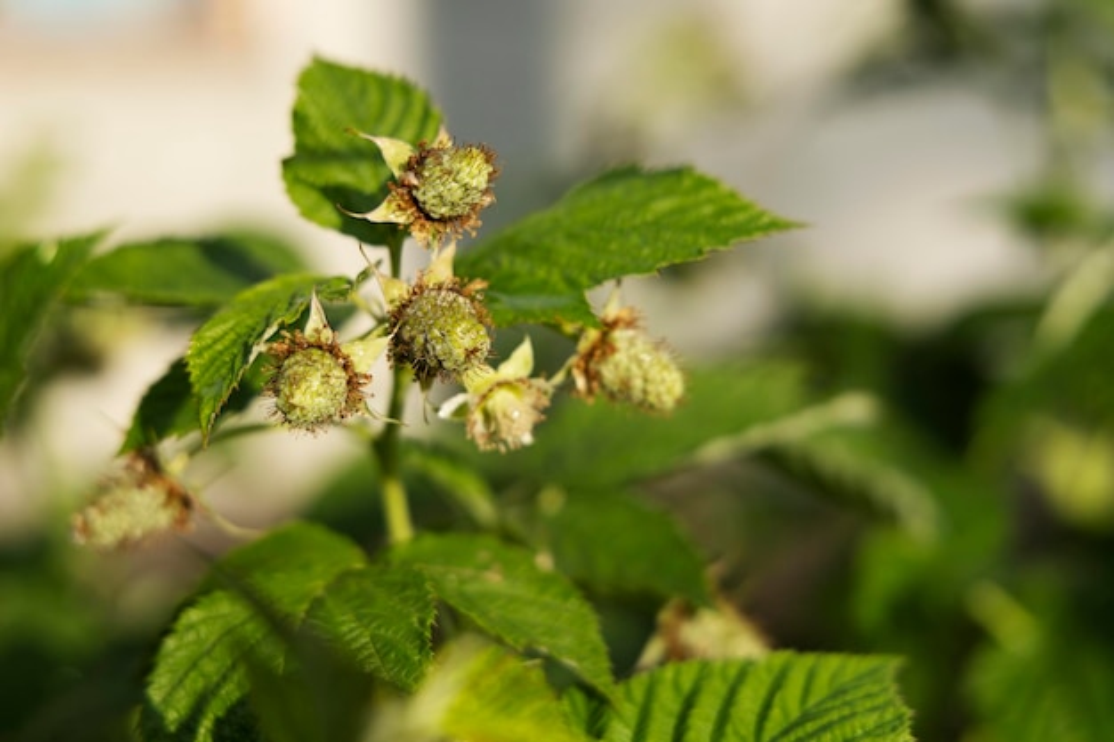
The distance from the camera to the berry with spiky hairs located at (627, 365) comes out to 32.3 centimetres.
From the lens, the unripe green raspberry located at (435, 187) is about 29.8 centimetres away.
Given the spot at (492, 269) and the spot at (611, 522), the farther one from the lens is the spot at (611, 522).
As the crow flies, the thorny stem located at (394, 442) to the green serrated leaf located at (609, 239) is 4.5 centimetres.
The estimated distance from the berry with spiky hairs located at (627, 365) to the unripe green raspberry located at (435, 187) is 4.3 centimetres.
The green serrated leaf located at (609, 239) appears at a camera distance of 32.0 centimetres.
